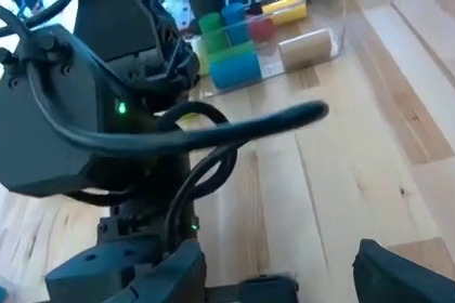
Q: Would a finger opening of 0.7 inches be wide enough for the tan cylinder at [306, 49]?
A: No.
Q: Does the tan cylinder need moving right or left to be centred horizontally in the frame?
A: left
